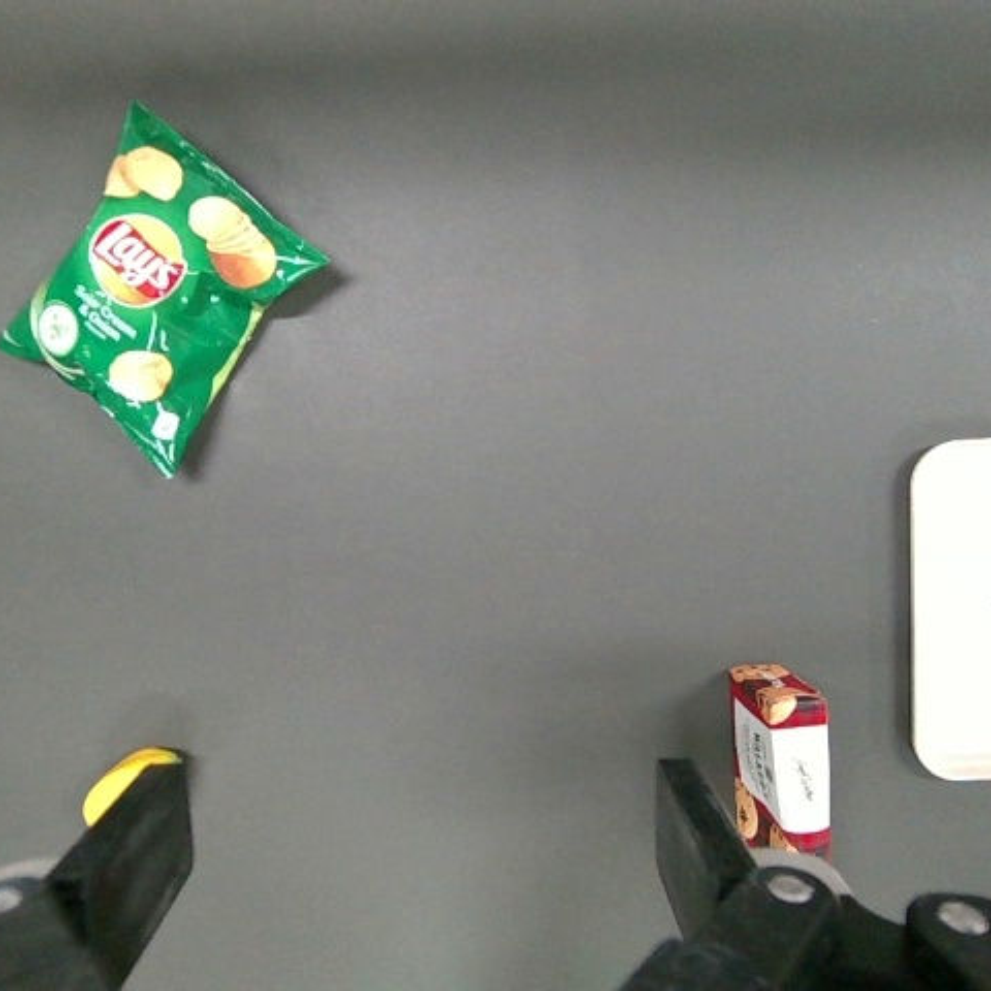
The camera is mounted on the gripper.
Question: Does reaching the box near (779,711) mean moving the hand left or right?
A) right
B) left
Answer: A

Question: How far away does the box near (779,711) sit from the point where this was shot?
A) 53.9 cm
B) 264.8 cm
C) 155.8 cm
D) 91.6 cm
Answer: A

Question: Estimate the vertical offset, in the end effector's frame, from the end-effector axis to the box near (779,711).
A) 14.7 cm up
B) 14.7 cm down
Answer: B

